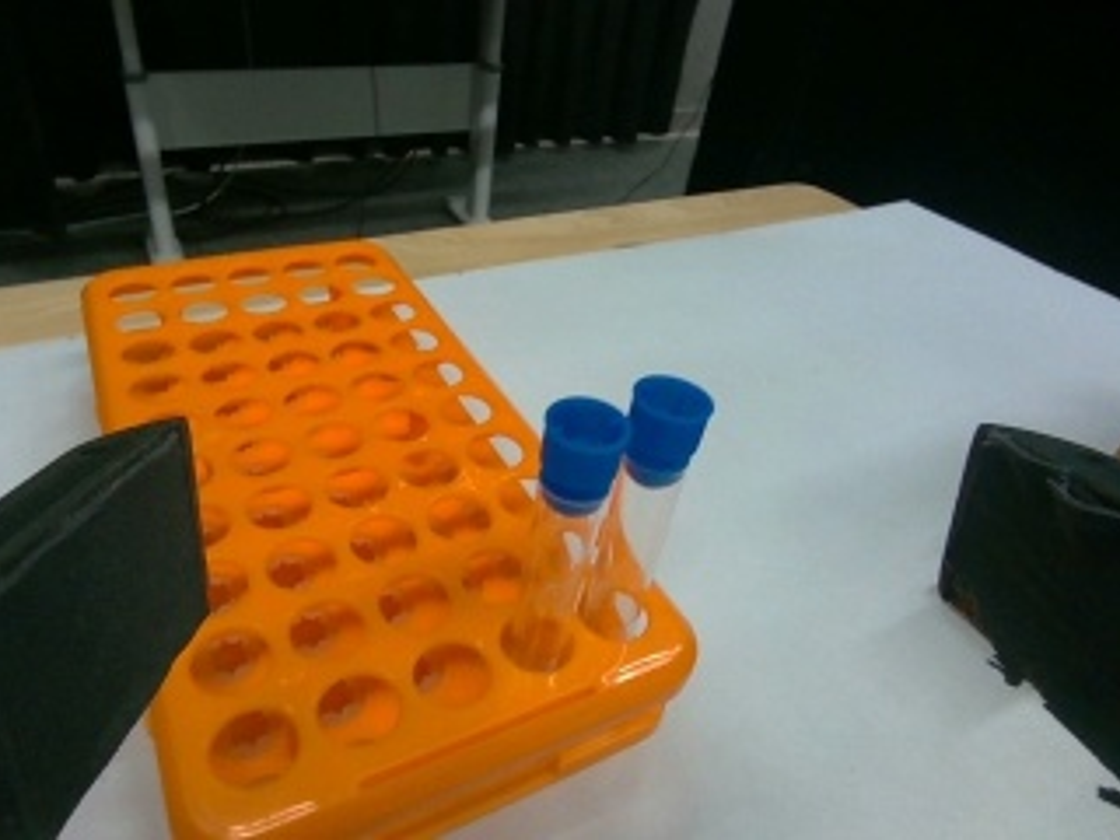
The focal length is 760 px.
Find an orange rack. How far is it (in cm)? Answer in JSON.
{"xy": [355, 722], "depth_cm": 16.7}
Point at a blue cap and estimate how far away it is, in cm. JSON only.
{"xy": [673, 404], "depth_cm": 15.2}
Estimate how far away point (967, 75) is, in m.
1.014
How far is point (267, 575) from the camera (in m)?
0.194
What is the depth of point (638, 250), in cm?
48.2
